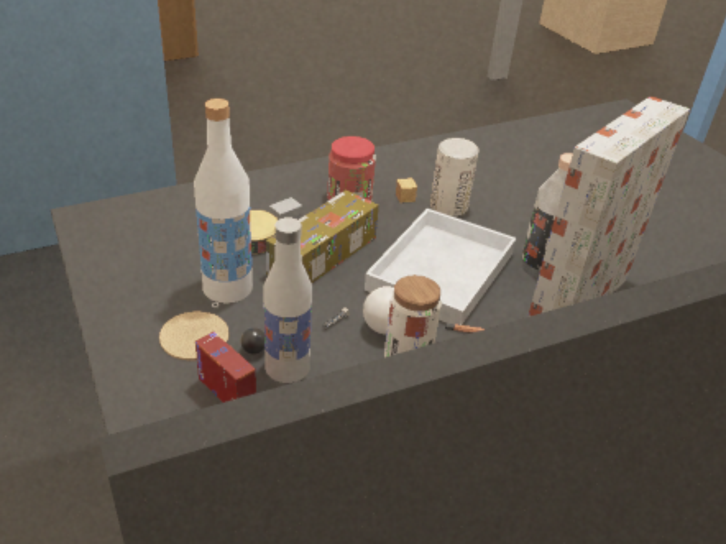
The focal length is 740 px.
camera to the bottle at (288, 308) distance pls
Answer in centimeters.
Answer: 88.9 cm.
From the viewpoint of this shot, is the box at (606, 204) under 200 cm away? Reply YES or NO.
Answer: YES.
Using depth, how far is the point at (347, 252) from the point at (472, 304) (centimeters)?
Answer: 21.7 cm.
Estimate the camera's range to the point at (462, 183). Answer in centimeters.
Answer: 126.4 cm.
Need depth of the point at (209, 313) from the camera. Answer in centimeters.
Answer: 106.7 cm.
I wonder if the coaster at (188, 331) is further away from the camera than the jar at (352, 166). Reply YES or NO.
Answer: NO.
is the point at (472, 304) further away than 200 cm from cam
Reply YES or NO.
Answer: NO.
